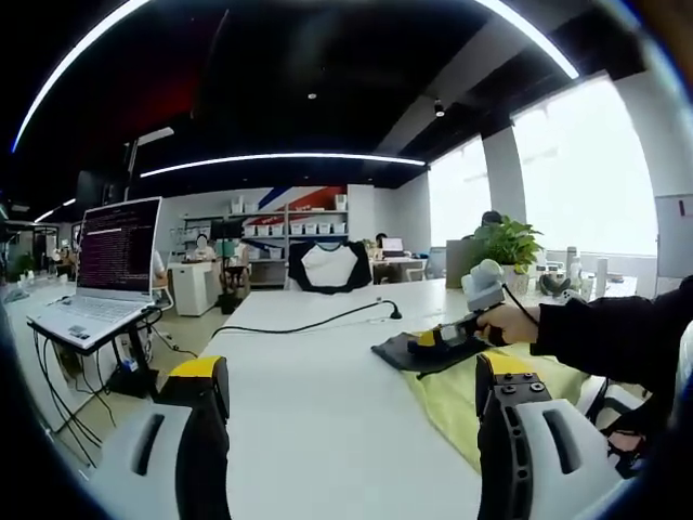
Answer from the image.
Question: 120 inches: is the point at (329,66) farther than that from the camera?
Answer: no

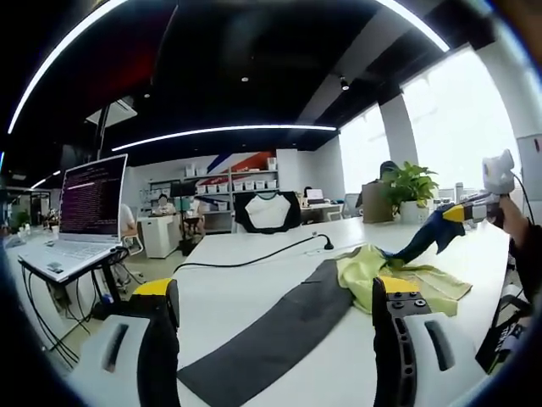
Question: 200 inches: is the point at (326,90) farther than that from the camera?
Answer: no

